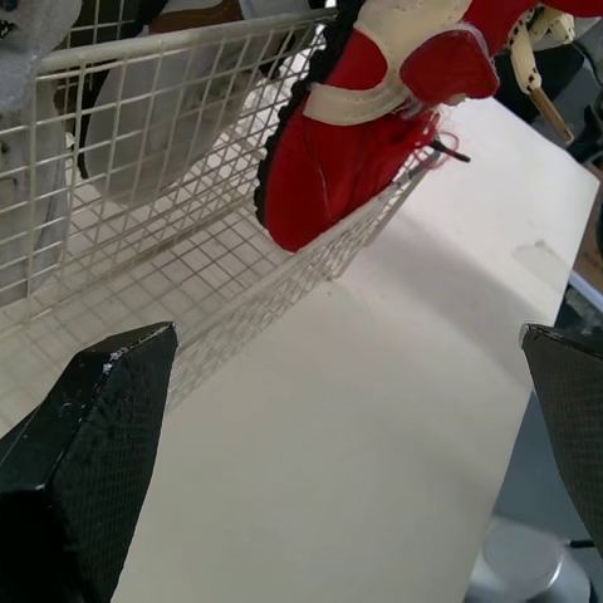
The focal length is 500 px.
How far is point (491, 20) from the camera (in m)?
0.15
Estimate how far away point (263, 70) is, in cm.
19.5
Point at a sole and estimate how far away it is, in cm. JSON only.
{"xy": [337, 32], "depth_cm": 17.4}
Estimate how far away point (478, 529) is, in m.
0.25
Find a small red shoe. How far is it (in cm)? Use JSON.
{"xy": [398, 59], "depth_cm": 16.1}
